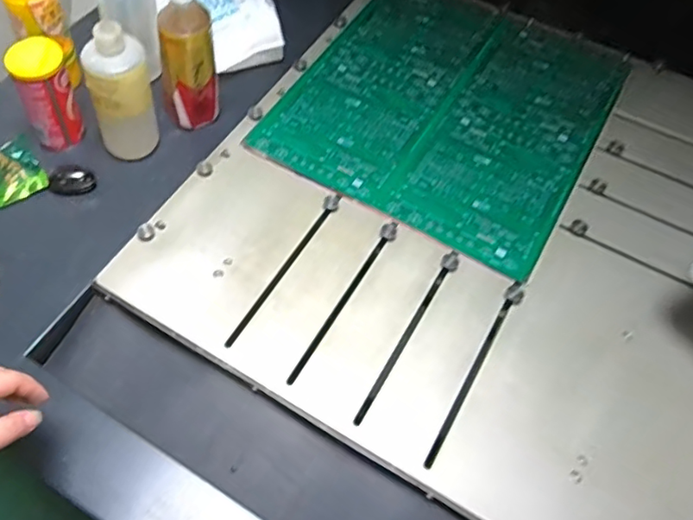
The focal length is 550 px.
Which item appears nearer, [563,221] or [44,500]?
[563,221]

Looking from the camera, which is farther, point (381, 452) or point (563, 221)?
point (563, 221)

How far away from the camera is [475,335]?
0.635 m

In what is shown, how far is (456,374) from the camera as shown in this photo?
60.3 cm

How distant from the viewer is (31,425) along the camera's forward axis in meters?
0.401

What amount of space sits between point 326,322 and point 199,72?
35.3 centimetres

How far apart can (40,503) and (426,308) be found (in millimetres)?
1100

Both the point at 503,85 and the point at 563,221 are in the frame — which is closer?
the point at 563,221

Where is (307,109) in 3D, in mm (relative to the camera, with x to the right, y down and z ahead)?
(-60, -205, 791)

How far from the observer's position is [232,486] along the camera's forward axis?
53.3 centimetres

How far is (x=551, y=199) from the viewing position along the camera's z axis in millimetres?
762

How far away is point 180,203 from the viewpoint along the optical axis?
26.49 inches

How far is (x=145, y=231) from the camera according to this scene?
2.070ft

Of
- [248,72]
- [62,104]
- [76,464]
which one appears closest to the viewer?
[76,464]

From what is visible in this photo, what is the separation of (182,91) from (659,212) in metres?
0.611

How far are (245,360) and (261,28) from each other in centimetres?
50.1

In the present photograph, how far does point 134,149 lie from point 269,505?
48.5cm

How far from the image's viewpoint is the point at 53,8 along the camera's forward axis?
2.223 feet

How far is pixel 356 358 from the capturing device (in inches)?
23.32

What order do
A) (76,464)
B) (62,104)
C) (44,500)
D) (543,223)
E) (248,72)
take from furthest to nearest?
(44,500) > (248,72) > (543,223) > (62,104) > (76,464)

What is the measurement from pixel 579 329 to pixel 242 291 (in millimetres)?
376

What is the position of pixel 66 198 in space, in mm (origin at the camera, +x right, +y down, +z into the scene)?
(-361, -81, 672)

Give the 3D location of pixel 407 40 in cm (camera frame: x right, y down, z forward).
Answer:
(8.2, -32.5, 90.3)
